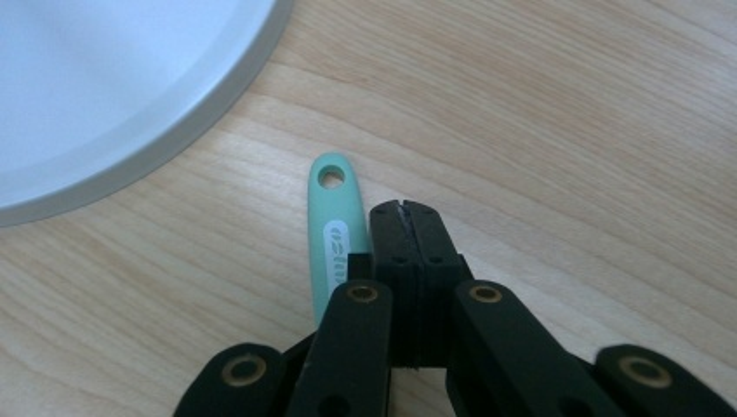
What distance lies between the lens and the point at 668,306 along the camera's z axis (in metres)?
0.11

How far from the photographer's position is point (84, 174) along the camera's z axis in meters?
0.11

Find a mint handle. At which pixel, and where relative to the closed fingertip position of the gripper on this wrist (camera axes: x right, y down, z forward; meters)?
[336,230], offset (-0.016, -0.001, -0.022)

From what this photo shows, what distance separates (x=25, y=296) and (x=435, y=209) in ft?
0.41

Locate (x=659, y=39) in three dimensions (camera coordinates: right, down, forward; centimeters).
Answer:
(10.2, -5.9, 13.1)

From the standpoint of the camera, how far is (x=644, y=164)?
0.12m

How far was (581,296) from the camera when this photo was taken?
10.8cm

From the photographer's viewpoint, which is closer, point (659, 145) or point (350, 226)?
point (350, 226)

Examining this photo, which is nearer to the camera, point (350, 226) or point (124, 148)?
point (350, 226)

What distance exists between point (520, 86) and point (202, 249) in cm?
11.6

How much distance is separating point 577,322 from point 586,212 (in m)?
0.03

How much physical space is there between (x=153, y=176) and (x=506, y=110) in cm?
11.8

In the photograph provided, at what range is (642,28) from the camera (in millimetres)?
133

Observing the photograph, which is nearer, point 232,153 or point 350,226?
point 350,226

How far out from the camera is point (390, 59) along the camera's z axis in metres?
0.13

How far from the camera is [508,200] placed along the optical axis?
0.382 ft

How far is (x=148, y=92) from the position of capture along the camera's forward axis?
12.0 centimetres

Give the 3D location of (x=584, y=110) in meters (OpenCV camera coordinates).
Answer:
(0.072, -0.032, 0.124)
